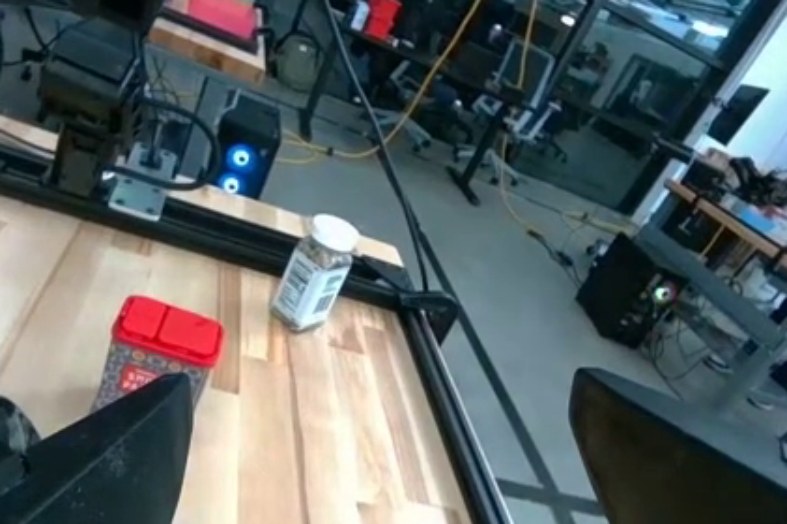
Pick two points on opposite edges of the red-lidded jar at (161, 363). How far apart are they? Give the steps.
Real span ≈ 6.1 cm
Edge pixels: (109, 350), (209, 375)
Span in pixels = √((209 − 109)² + (375 − 350)²) = 103 px
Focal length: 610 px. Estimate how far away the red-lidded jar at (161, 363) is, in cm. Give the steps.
Depth = focal length × real span ÷ span in pixels = 610 × 6.1 ÷ 103 = 36.1 cm
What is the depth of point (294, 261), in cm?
56.3
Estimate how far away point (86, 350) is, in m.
0.451
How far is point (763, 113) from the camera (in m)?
4.340
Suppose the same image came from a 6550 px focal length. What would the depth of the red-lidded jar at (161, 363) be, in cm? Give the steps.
Depth = focal length × real span ÷ span in pixels = 6550 × 6.1 ÷ 103 = 387.9 cm
